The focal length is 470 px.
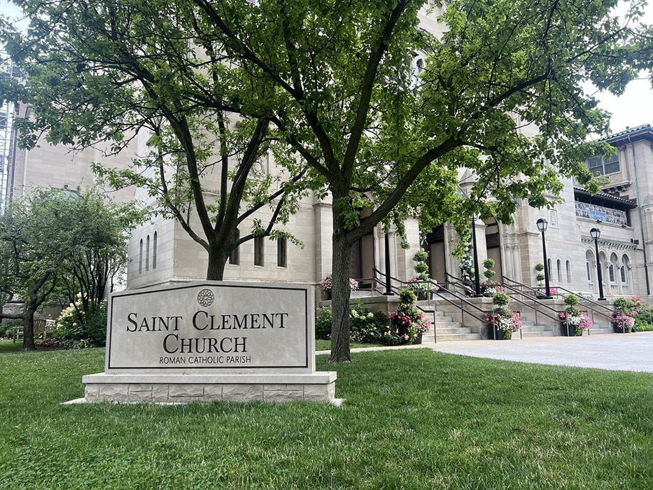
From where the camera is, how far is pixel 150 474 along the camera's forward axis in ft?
10.9

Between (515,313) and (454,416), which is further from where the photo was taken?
(515,313)

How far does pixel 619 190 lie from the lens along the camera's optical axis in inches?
1640

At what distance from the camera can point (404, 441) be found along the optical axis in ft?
13.1

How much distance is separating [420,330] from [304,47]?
956cm

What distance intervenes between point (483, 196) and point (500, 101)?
2549 millimetres

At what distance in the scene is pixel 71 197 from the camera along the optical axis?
2084 centimetres

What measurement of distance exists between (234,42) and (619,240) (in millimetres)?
38461

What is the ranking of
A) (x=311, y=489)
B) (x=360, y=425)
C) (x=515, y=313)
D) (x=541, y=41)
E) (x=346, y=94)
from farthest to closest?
(x=515, y=313), (x=346, y=94), (x=541, y=41), (x=360, y=425), (x=311, y=489)

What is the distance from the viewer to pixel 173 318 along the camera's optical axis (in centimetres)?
607

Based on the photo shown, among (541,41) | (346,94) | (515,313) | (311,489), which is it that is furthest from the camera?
(515,313)

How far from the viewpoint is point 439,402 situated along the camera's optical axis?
5547 millimetres

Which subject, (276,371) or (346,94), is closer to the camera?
(276,371)

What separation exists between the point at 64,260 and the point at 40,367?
24.8ft

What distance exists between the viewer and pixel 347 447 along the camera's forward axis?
3.83 metres

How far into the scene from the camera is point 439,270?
27.9 metres

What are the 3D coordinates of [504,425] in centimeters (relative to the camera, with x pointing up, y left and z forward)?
(-172, -170, 445)

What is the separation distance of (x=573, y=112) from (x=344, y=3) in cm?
498

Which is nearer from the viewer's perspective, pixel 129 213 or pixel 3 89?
pixel 3 89

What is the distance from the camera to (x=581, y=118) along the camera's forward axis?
348 inches

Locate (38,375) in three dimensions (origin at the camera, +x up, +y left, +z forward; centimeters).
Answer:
(-242, 534, 864)

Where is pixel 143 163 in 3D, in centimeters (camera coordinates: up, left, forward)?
(254, 568, 1450)

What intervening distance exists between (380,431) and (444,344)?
1132 cm
